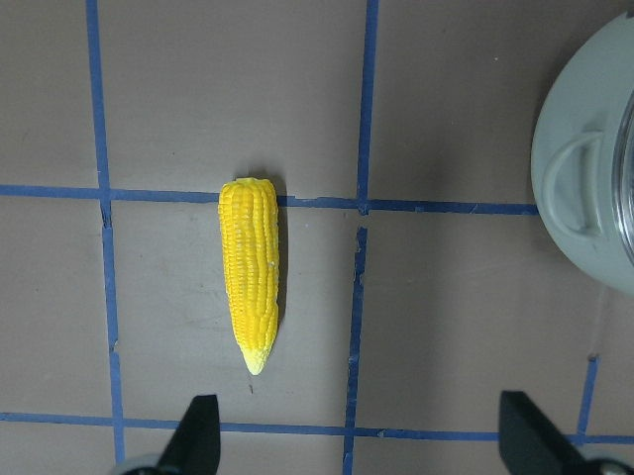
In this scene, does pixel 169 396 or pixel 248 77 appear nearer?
pixel 248 77

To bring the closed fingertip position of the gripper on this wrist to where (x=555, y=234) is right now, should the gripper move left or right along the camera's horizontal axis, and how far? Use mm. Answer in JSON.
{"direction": "right", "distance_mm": 182}

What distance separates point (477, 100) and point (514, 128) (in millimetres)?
42

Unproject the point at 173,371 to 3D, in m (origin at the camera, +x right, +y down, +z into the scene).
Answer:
(-0.147, 0.134, 0.464)

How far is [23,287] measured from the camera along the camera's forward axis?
1.464ft

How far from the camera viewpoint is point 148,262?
44.0 cm

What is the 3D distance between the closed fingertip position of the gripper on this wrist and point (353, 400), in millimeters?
327

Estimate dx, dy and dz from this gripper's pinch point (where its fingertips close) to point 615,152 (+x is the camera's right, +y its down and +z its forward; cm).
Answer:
(18.0, -11.4, 13.7)

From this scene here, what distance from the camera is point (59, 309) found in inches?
17.75

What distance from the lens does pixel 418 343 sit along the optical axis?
0.455 metres

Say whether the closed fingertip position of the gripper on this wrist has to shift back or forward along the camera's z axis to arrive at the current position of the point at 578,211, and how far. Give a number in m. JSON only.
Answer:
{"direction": "forward", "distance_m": 0.170}

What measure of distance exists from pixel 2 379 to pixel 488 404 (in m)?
0.498

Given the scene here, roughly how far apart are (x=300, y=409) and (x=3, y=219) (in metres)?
0.342

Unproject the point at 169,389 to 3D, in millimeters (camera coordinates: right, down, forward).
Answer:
(-153, 153, 469)

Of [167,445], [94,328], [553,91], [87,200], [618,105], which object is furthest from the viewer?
[94,328]

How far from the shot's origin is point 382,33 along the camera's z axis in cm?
39.3

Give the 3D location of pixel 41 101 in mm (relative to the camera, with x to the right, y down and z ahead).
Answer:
(-248, -123, 408)

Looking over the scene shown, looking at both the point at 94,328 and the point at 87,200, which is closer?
the point at 87,200

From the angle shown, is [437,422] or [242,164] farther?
[437,422]

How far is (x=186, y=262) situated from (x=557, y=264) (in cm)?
35.2

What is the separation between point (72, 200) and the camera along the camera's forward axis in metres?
0.427

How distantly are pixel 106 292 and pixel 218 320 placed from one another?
11.1cm

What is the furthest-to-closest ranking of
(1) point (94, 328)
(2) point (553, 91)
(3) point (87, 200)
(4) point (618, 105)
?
(1) point (94, 328) → (3) point (87, 200) → (2) point (553, 91) → (4) point (618, 105)

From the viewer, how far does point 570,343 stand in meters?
0.453

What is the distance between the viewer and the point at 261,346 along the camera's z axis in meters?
0.418

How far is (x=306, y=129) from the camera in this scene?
0.411m

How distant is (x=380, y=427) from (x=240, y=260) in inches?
9.31
